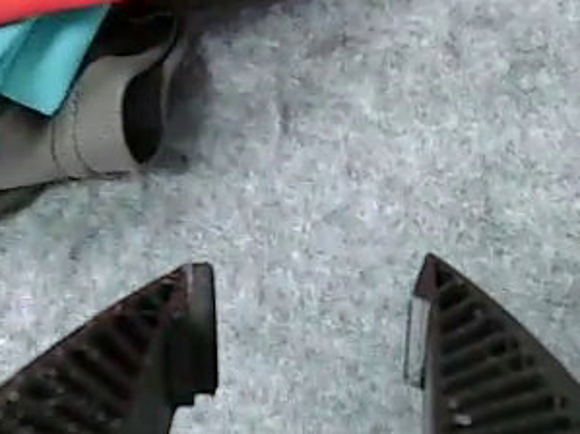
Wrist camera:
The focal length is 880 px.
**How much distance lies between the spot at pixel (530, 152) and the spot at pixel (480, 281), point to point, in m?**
0.031

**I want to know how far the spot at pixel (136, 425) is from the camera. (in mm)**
102

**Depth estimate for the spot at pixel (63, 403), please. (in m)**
0.099

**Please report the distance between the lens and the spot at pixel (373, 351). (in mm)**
184

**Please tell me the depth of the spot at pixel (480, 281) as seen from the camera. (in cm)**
18.5

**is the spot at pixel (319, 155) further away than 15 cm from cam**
Yes.

